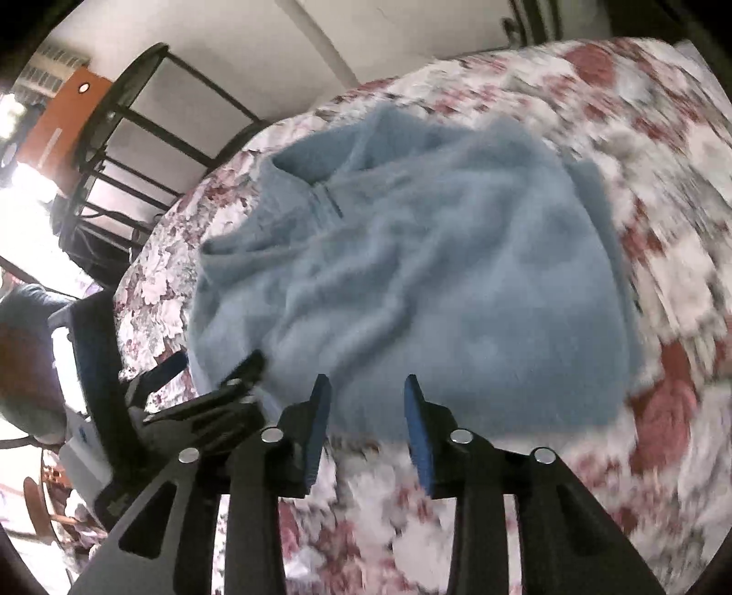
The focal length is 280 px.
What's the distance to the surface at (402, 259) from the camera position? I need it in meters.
Approximately 0.17 m.
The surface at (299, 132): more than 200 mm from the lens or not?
Yes.
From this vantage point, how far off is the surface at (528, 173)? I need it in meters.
Close to 0.14 m.
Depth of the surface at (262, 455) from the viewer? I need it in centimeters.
Somewhere near 7 cm.
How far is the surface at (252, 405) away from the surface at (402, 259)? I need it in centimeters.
12 cm or so.
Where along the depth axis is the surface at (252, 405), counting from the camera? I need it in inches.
That's 6 in.
